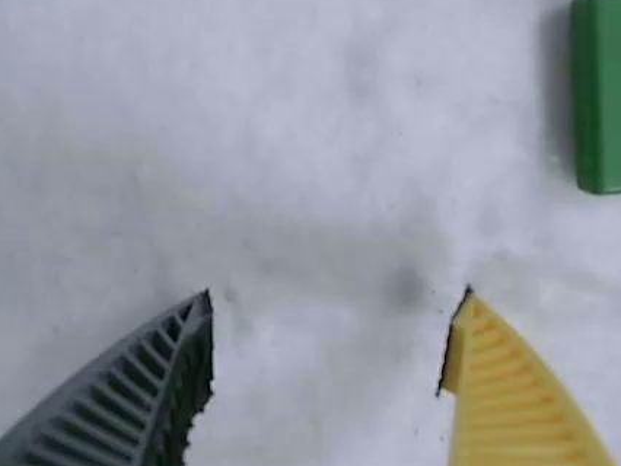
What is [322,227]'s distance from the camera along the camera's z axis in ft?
0.433

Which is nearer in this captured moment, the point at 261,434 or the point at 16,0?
the point at 16,0

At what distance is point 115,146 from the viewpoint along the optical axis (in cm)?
12.6

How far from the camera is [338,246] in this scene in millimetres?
133

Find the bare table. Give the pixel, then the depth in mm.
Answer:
(76, 69), 123 mm

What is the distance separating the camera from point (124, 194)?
0.129 meters

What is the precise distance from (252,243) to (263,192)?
0.42 inches

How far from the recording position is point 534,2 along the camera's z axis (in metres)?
0.124

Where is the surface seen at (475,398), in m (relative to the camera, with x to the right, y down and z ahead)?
(0.026, 0.026, 0.108)

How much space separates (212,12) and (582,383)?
10.5 centimetres

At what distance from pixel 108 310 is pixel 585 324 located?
0.316 ft

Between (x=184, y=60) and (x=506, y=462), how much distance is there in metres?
0.087

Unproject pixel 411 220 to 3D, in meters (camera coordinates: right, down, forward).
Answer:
(0.020, -0.003, 0.133)

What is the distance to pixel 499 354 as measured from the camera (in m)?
0.115

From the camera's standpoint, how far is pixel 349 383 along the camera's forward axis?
0.140 metres

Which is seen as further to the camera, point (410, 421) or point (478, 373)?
point (410, 421)

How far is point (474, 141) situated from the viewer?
0.425ft
